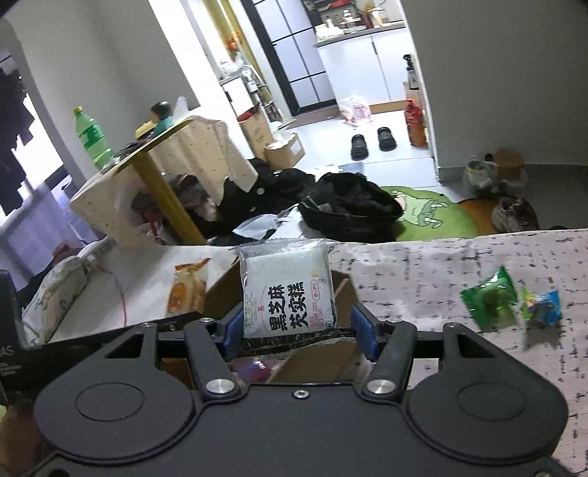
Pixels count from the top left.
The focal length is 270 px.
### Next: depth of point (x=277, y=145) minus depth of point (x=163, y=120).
approx. 1.19 metres

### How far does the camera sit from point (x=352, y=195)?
approx. 1.07 metres

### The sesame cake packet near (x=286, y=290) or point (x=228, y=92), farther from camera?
point (x=228, y=92)

